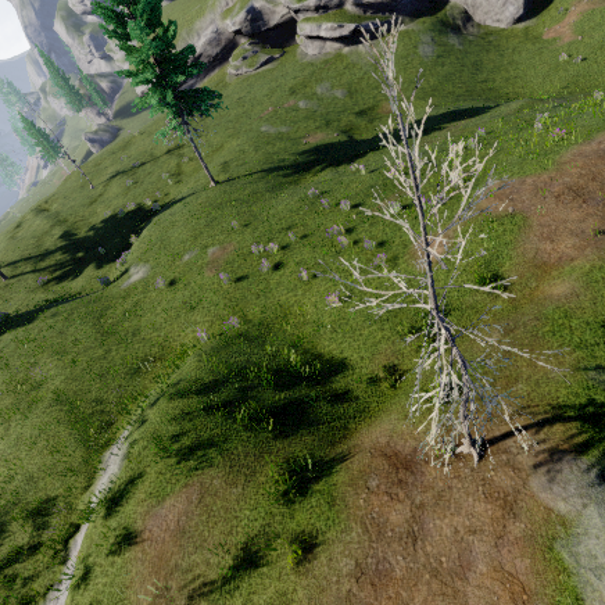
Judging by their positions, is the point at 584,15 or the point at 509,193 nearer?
the point at 509,193

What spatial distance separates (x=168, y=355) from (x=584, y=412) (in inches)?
613

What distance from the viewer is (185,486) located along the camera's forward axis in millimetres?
12134

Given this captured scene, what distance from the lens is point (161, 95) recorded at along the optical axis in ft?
86.2

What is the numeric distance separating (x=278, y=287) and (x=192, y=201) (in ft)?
44.1

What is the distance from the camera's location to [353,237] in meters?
20.2

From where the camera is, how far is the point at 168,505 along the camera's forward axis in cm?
1189

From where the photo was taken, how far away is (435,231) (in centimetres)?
1776

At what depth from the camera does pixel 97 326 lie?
22450 mm

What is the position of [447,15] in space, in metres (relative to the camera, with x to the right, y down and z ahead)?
(14.53, -28.70, 43.09)

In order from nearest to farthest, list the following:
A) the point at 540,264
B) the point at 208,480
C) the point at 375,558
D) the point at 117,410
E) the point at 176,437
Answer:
the point at 375,558 → the point at 208,480 → the point at 176,437 → the point at 540,264 → the point at 117,410

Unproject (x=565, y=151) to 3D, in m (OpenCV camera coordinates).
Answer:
(10.80, -6.20, 17.62)

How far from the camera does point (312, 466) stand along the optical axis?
38.5 ft

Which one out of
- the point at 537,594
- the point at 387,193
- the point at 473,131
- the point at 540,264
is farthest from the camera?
the point at 473,131

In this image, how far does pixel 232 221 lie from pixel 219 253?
7.51 feet

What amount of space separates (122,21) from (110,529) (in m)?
25.4

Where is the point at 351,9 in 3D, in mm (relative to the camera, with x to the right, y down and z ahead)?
(4879, -28886, 42708)

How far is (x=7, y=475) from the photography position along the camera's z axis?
56.5 ft

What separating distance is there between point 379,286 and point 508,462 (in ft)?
27.9

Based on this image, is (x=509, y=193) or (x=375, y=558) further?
(x=509, y=193)

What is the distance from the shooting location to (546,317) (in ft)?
40.9

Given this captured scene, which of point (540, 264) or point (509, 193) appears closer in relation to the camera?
point (540, 264)

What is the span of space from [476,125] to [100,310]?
25101 millimetres
